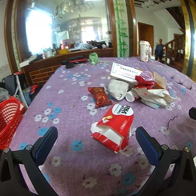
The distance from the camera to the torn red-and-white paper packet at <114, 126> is 15.0 cm.
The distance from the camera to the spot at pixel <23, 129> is 17.7 cm.
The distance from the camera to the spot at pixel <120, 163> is 11.6 cm.
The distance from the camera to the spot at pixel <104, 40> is 93.5 cm.
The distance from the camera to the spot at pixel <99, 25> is 88.4 cm.
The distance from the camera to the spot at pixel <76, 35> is 92.8 cm.
